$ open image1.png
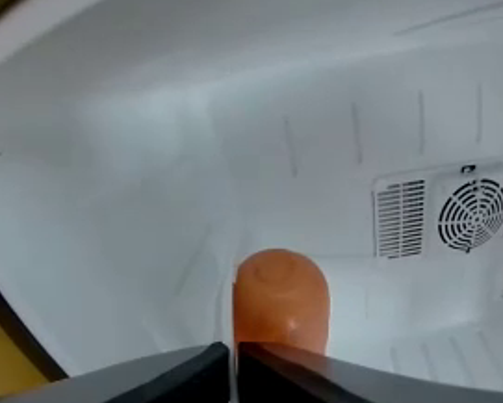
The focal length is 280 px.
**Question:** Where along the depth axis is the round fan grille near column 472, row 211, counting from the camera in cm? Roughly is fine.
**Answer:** 25

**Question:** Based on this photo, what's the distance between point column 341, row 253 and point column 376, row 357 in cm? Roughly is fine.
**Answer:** 16

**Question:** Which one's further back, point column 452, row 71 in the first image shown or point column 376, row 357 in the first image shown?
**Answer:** point column 376, row 357 in the first image shown

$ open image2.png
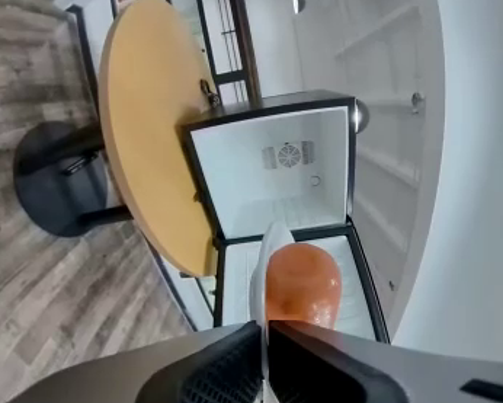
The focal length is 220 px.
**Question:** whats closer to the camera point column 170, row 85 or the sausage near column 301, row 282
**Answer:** sausage near column 301, row 282

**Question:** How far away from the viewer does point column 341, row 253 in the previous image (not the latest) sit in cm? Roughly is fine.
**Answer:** 29

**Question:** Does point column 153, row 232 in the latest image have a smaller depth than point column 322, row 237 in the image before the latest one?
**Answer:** no

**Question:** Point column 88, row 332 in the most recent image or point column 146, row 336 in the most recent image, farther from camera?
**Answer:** point column 146, row 336 in the most recent image

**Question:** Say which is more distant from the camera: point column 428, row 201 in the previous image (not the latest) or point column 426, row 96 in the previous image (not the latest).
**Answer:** point column 428, row 201 in the previous image (not the latest)

